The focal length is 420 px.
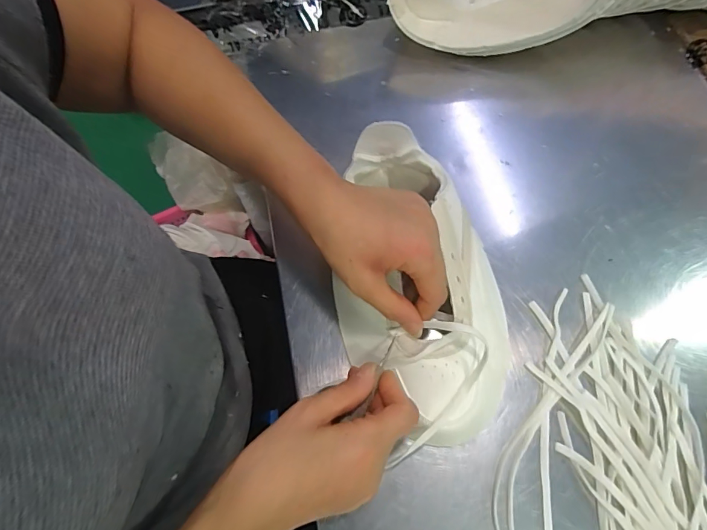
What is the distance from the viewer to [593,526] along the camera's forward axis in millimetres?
295

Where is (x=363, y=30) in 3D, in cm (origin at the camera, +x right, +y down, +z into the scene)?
(1.4, -28.4, 51.1)

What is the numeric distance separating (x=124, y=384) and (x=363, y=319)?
17.9cm

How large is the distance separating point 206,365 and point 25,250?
17.8cm

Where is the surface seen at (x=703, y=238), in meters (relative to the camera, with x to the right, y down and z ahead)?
(0.324, -0.025, 0.374)

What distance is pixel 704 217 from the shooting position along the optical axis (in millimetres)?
384

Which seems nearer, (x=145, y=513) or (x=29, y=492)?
(x=29, y=492)

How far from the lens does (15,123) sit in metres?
0.217

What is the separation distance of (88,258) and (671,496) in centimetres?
40.3

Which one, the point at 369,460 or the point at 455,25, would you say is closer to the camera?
the point at 369,460

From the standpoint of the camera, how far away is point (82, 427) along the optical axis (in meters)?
0.200

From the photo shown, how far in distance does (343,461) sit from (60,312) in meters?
0.163

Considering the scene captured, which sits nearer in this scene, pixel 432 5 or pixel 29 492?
pixel 29 492

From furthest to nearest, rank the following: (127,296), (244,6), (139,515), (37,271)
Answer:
(244,6)
(139,515)
(127,296)
(37,271)

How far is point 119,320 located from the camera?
0.751ft

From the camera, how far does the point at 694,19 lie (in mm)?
463

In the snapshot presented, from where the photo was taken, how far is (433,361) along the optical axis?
0.314 metres

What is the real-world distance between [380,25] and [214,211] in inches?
26.68

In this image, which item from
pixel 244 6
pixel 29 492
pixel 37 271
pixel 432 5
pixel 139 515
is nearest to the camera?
pixel 29 492

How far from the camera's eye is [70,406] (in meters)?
0.202

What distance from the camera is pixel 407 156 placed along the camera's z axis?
35.8 cm

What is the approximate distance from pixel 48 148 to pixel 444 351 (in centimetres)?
27.3

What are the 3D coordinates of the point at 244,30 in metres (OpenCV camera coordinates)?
(-0.139, -0.301, 0.549)
